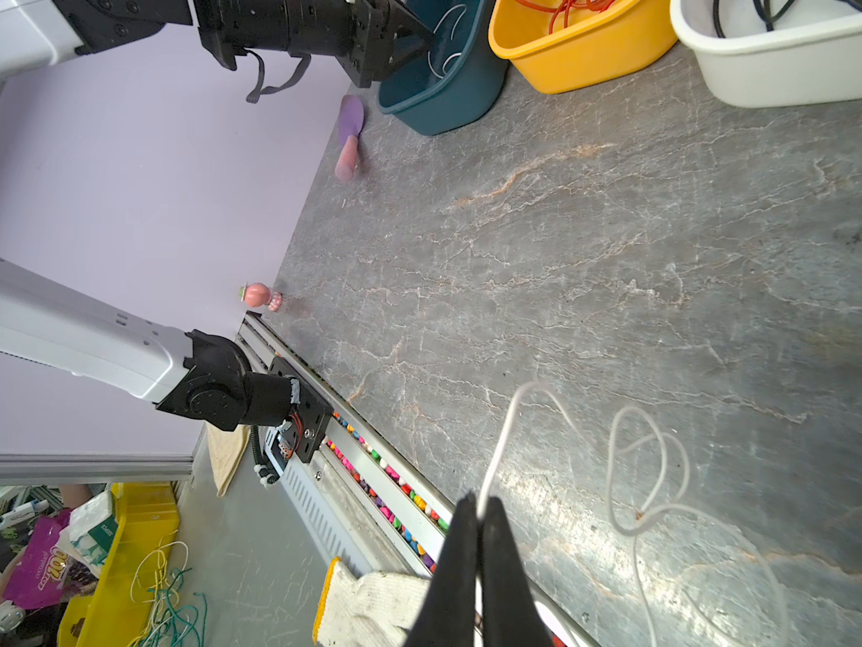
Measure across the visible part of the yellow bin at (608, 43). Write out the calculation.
Physical span ≈ 14.0 cm
Edges: (491, 46), (671, 46)
Apparent span = 671 − 491 = 180 px
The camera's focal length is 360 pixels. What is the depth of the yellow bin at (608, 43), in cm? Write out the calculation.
Distance = focal length × physical span ÷ apparent span = 360 × 14.0 ÷ 180 = 28.0 cm
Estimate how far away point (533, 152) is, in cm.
34.1
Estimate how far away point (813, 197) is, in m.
0.20
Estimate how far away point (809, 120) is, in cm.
20.8
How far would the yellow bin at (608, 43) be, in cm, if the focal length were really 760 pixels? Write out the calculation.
Distance = focal length × physical span ÷ apparent span = 760 × 14.0 ÷ 180 = 59.1 cm
